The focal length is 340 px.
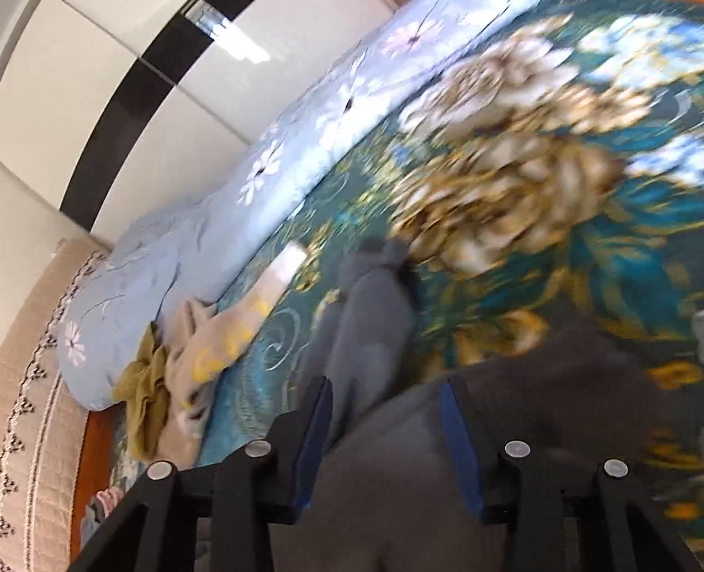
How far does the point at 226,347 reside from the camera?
0.463m

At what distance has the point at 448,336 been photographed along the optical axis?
0.232 m

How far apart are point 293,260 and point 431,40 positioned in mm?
466

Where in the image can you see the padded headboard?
[24,403]

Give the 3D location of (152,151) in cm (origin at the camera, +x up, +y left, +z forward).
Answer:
(73.0, 109.9, 150.5)

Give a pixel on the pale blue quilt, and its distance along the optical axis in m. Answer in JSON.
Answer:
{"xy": [222, 216], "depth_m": 0.807}

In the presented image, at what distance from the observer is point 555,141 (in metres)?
0.245

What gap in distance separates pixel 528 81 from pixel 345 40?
149.9 cm

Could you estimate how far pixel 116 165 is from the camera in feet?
4.866

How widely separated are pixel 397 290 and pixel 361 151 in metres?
0.353

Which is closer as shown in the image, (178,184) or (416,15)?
(416,15)

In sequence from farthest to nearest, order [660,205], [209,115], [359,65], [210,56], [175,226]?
[209,115], [210,56], [175,226], [359,65], [660,205]

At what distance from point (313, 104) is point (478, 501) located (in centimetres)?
78.7

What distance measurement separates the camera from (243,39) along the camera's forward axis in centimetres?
127.9

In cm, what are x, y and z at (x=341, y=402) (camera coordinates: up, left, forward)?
(-7.9, 0.8, 22.1)

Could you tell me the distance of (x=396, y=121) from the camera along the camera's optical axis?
1.646 feet

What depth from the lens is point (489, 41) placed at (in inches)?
17.20

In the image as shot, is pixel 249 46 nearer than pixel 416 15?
No

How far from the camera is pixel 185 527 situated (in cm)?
5.8
